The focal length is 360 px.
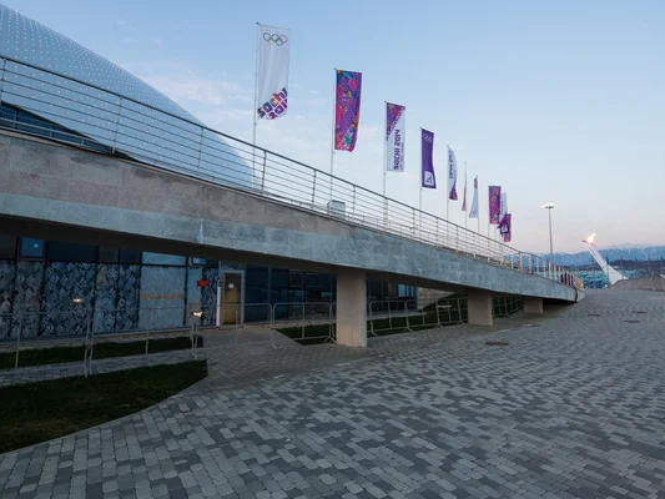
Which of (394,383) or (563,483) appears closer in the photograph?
(563,483)

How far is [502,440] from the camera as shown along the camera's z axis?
631 centimetres

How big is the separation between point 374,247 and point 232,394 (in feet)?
24.7

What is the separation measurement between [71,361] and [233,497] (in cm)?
1147

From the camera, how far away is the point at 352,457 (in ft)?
18.6

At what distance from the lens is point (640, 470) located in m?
5.34

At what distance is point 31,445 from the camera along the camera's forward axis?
570cm

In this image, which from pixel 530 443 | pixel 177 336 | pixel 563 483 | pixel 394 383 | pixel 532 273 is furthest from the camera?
pixel 532 273

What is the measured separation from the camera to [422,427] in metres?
6.87

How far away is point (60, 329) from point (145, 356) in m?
7.57

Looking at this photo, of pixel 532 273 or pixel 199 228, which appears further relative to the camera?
pixel 532 273

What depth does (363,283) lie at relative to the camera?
15589 mm

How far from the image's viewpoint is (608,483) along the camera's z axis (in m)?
4.99

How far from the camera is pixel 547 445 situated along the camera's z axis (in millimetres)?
6128

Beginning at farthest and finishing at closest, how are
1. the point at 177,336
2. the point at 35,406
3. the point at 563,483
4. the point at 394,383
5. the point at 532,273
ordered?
1. the point at 532,273
2. the point at 177,336
3. the point at 394,383
4. the point at 35,406
5. the point at 563,483

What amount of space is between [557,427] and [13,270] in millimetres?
21836

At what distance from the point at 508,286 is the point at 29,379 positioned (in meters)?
21.8

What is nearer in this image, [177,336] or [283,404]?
[283,404]

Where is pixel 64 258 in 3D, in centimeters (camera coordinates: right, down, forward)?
(-1380, 48, 1798)

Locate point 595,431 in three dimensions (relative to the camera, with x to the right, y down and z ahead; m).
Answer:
(4.88, 3.37, 6.76)

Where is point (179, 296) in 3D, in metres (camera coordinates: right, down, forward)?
(-9.44, 2.87, 21.67)

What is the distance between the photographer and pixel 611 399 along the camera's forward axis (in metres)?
8.56

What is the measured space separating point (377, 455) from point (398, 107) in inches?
668
